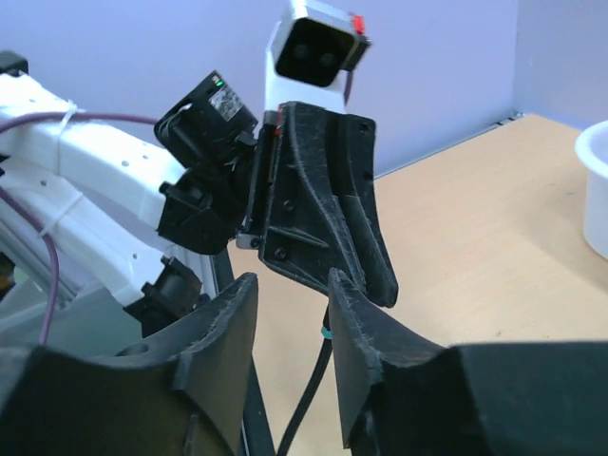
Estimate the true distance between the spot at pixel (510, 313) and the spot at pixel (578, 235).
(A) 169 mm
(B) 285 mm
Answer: A
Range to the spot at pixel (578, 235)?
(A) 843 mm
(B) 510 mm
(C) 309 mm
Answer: B
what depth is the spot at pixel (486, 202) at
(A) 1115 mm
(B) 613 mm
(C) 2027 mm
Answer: B
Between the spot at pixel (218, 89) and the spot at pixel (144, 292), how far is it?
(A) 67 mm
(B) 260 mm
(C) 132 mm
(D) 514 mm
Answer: B
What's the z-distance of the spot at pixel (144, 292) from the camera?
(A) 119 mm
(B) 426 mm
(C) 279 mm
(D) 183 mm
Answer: B
